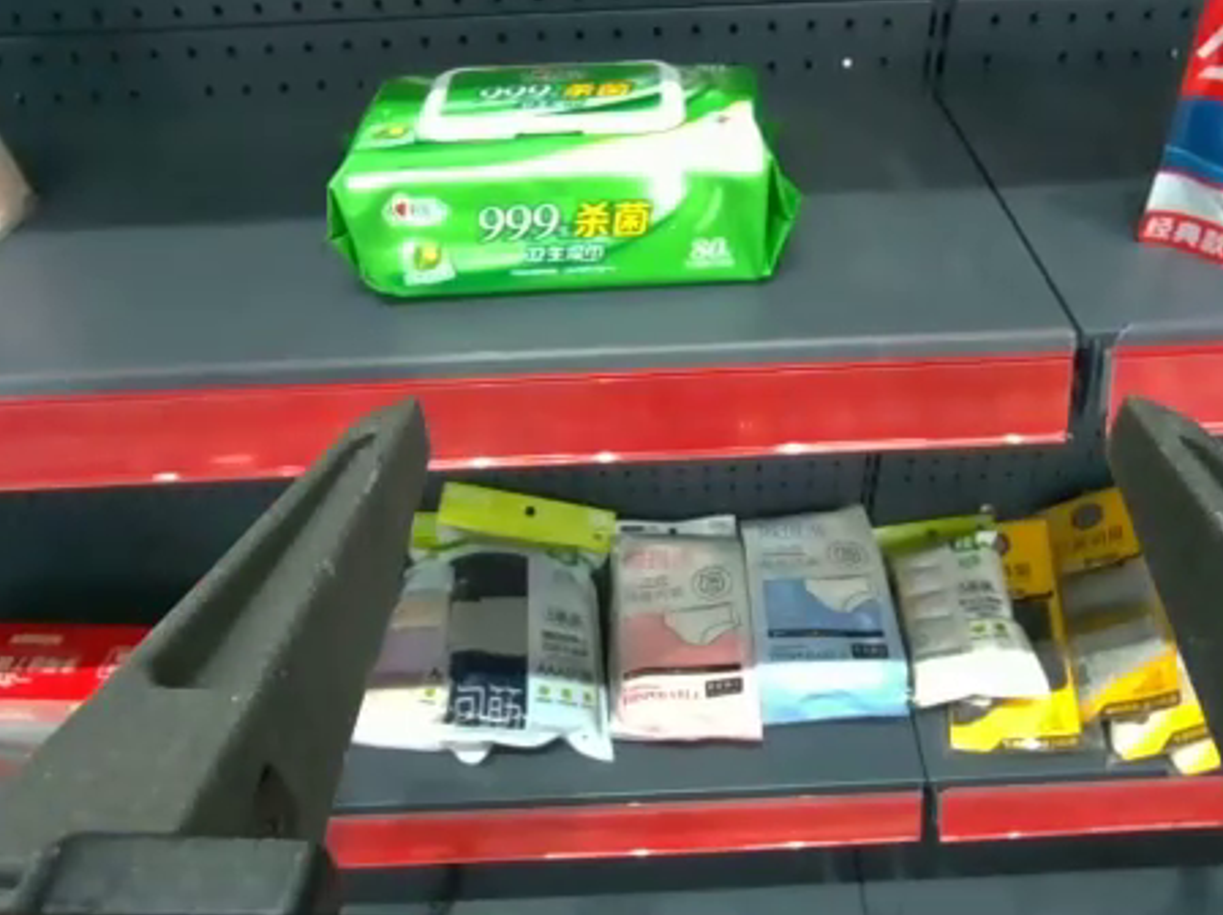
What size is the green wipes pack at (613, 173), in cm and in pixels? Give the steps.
Real size ~ 18.8 cm
Edges: (329, 188), (778, 165)
Size in the image = sqrt((778 - 329)**2 + (188 - 165)**2) = 450 px
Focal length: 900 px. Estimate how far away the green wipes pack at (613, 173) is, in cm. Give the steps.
Distance from the camera = focal length * real size / size in the image = 900 * 18.8 / 450 = 37.6 cm
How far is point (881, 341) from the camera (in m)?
0.37
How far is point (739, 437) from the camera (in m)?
0.38
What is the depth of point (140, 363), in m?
0.38
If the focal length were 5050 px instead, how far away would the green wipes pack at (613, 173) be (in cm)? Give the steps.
Distance from the camera = focal length * real size / size in the image = 5050 * 18.8 / 450 = 211.0 cm
